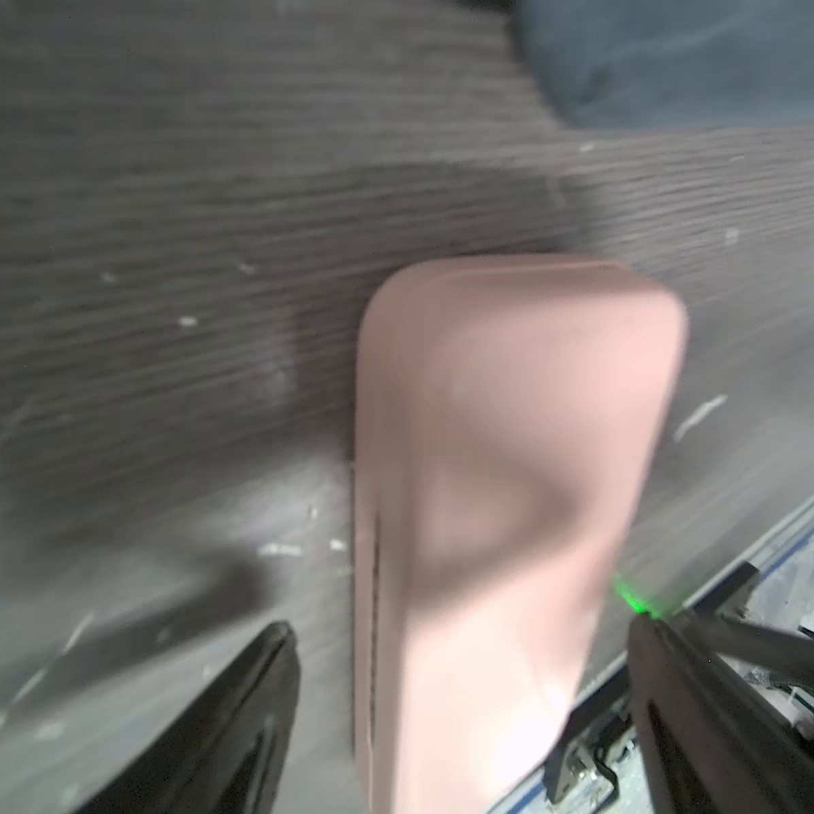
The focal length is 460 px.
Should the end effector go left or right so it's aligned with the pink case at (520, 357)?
Right
